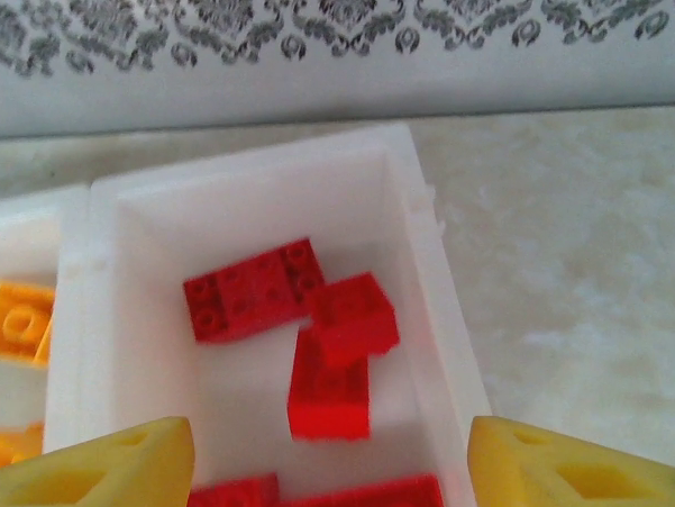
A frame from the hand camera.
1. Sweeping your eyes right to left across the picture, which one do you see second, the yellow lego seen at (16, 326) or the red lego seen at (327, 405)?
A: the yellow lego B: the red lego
A
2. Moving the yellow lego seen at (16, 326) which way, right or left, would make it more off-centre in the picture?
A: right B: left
B
